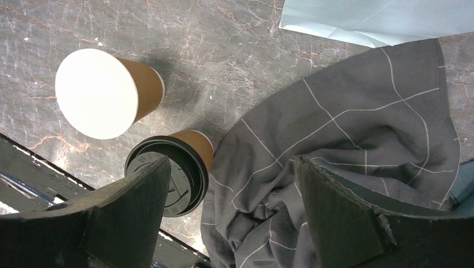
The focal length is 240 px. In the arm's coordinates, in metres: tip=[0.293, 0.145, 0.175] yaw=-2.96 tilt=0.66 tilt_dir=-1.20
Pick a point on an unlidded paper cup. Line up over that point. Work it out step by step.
Unlidded paper cup: at (109, 86)
Where the gripper would land: (252, 118)
Error right in the picture ~ -0.131 m
Error up in the picture ~ 0.041 m
Picture right, in the arm's axes = (cos(yaw), sin(yaw)) = (cos(-2.96), sin(-2.96)) = (-0.984, -0.181)
Picture up, in the arm's axes = (-sin(yaw), cos(yaw)) = (0.181, -0.984)
Move = error right * picture right + error up * picture up = -0.131 * (-0.984, -0.181) + 0.041 * (0.181, -0.984) = (0.136, -0.017) m
Target = tip + move = (0.293, 0.145) + (0.136, -0.017) = (0.429, 0.128) m
Distance to move = sqrt(0.136**2 + (-0.017)**2) = 0.137 m
Lined up before moving (within 0.02 m)? 0.137 >= 0.02, so no
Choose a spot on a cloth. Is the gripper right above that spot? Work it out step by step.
Cloth: at (359, 117)
Where the gripper would land: (252, 118)
Error right in the picture ~ 0.124 m
Error up in the picture ~ 0.005 m
Picture right, in the arm's axes = (cos(yaw), sin(yaw)) = (cos(-2.96), sin(-2.96)) = (-0.984, -0.181)
Picture up, in the arm's axes = (-sin(yaw), cos(yaw)) = (0.181, -0.984)
Move = error right * picture right + error up * picture up = 0.124 * (-0.984, -0.181) + 0.005 * (0.181, -0.984) = (-0.121, -0.027) m
Target = tip + move = (0.293, 0.145) + (-0.121, -0.027) = (0.172, 0.118) m
Distance to move = sqrt((-0.121)**2 + (-0.027)**2) = 0.124 m
Lined up (within 0.02 m)? 0.124 >= 0.02, so no
